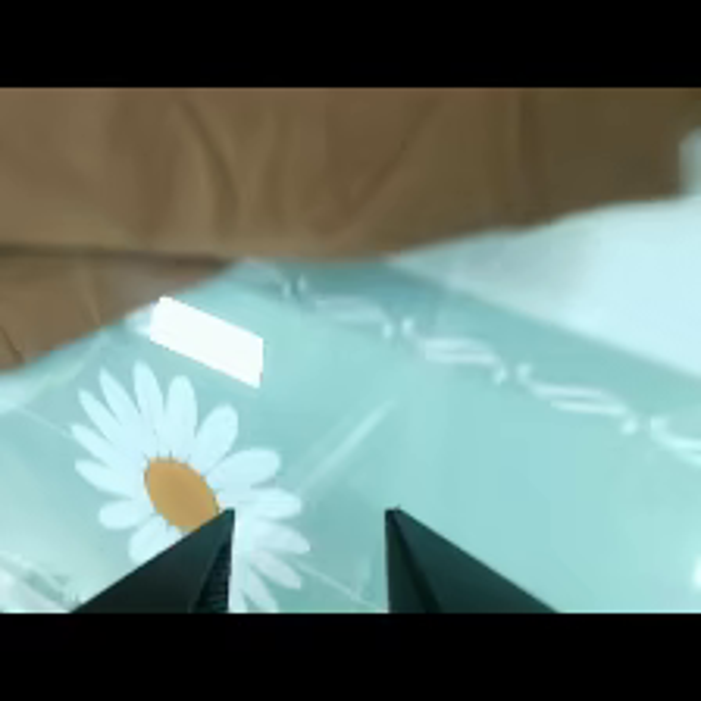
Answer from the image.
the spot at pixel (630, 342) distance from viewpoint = 0.192 m.
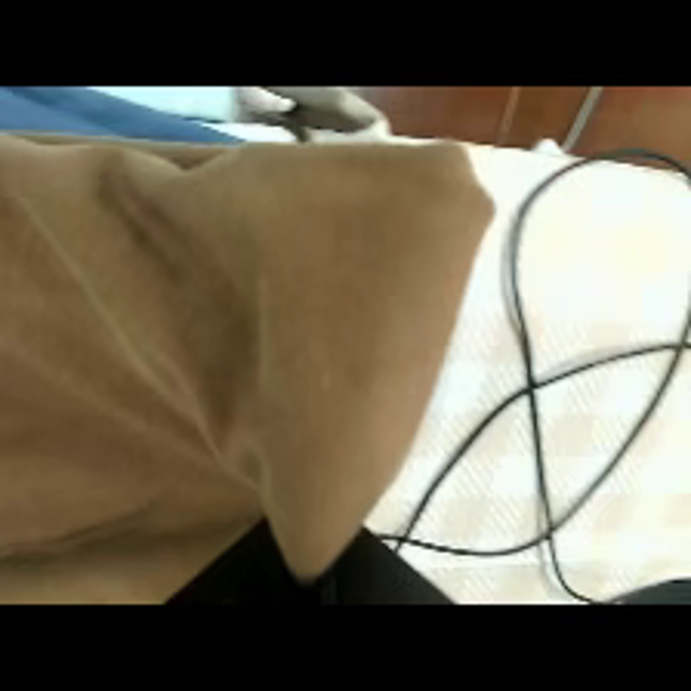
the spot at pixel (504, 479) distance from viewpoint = 0.504 m.
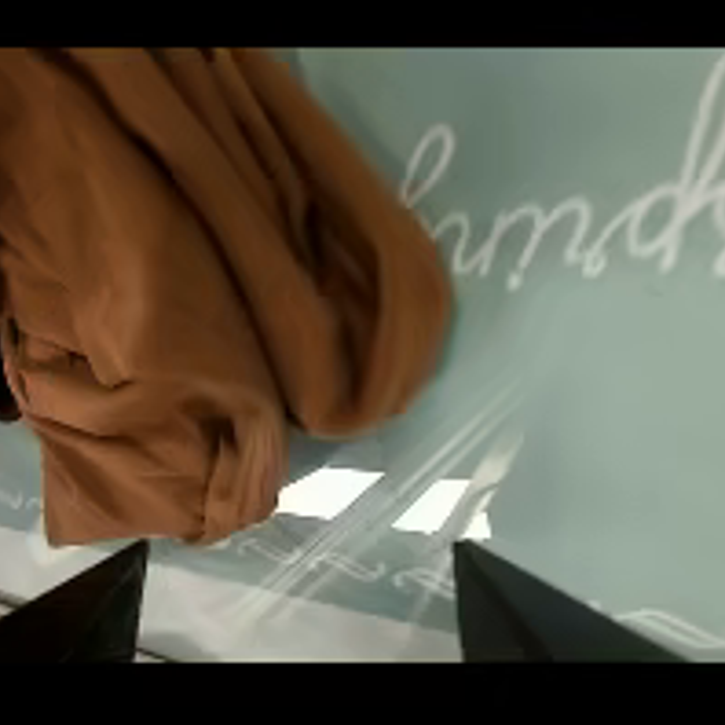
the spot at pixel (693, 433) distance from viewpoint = 0.202 m.
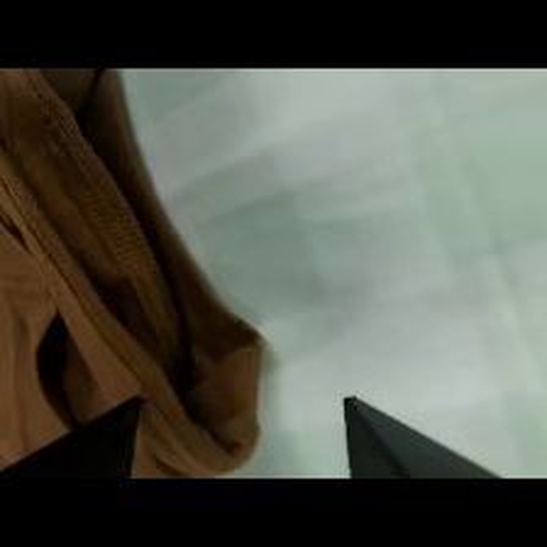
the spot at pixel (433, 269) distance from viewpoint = 0.182 m.
